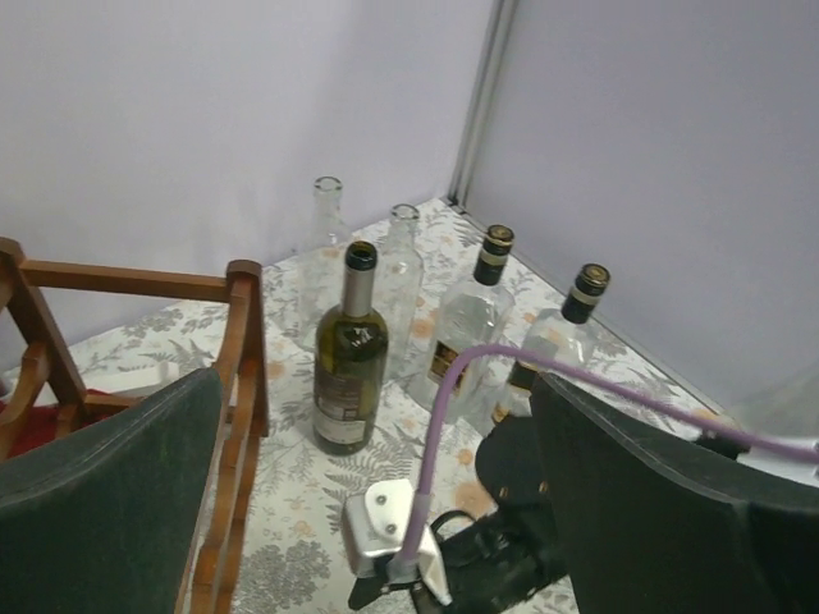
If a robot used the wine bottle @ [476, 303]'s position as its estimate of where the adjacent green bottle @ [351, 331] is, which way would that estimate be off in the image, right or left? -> right
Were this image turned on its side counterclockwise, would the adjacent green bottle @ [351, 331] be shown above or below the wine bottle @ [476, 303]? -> below
